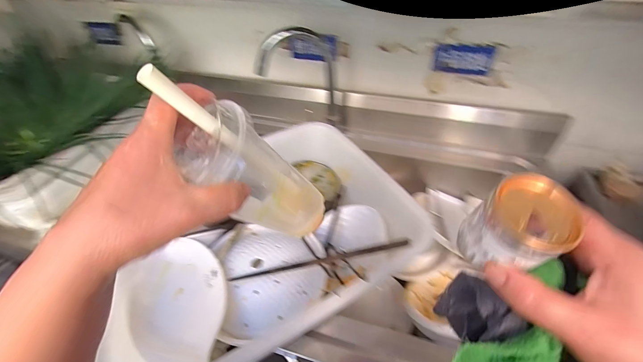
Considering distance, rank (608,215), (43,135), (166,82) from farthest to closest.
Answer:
(43,135)
(608,215)
(166,82)

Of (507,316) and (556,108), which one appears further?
(556,108)

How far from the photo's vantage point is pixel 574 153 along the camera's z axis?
78.6 centimetres

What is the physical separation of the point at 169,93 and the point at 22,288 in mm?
143

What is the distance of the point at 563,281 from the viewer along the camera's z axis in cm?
18.8

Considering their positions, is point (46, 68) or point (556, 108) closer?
point (556, 108)

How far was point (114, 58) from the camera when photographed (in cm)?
91.6

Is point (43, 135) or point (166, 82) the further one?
point (43, 135)

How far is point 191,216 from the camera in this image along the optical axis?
18.6 centimetres

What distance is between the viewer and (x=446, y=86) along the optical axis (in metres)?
0.82

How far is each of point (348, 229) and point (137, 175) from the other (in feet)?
1.64

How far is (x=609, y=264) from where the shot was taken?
0.17 m

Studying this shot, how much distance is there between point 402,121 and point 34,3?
4.290ft

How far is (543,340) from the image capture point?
0.18 meters

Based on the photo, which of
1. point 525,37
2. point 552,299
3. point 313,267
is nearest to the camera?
point 552,299

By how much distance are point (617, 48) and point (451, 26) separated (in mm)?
378

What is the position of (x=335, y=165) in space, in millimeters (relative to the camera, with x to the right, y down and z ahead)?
(34, -37, 697)

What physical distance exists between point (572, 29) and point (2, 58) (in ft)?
5.17

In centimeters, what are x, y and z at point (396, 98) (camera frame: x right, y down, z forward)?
(22.8, -24.8, 88.5)

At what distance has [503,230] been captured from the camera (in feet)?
0.57

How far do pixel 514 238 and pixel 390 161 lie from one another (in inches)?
35.10

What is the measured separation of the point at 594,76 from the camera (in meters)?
0.72

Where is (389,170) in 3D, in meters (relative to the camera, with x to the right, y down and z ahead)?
(0.245, -0.038, 1.056)
